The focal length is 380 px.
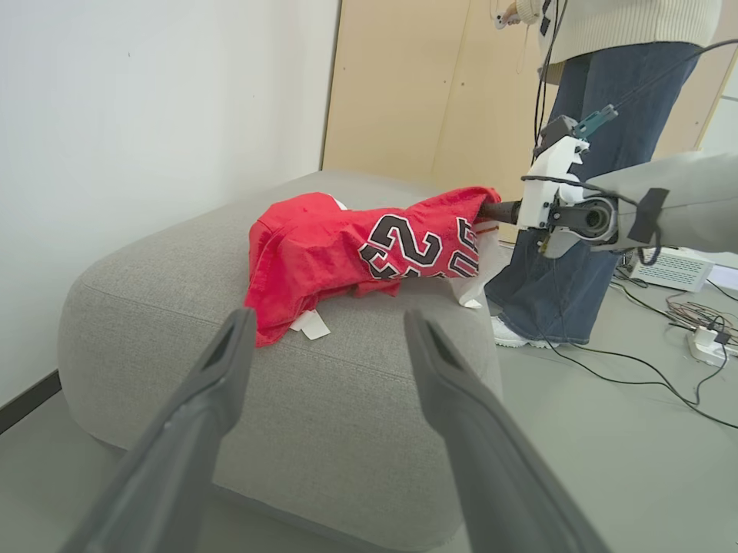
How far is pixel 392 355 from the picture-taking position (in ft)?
1.31

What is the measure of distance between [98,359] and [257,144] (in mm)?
1016

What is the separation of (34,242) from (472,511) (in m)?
0.74

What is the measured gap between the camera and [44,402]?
0.62 metres

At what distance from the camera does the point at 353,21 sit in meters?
1.71

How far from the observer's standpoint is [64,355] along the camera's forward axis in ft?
1.39

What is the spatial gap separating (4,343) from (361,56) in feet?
5.64

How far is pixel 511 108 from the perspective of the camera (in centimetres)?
185.2

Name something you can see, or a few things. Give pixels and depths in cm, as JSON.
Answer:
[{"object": "seat", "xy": [322, 400], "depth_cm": 38.5}, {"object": "clothing", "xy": [322, 246], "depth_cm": 39.2}, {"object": "power strip", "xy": [714, 346], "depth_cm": 129.9}]

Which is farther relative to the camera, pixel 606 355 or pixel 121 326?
pixel 606 355

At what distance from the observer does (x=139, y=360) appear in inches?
15.85

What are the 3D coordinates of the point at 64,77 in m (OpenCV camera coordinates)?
(-0.475, -0.314, 0.525)

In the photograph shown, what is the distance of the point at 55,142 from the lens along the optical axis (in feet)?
1.77

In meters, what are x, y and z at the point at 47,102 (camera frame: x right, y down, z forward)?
(-0.490, -0.267, 0.510)

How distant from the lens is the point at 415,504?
401 mm

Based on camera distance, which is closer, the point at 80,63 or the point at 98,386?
the point at 98,386

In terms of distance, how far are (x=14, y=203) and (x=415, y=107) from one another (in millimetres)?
1723

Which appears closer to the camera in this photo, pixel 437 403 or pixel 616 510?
pixel 437 403
